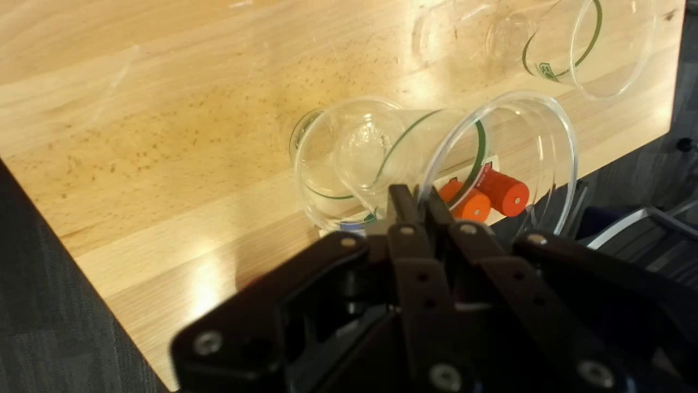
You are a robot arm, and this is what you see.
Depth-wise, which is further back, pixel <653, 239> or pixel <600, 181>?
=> pixel <600, 181>
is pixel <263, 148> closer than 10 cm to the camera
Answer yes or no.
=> no
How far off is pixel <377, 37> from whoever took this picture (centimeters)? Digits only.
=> 35.2
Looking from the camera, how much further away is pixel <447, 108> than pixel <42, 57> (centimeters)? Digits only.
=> 13.3
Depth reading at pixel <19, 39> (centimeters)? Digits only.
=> 26.3
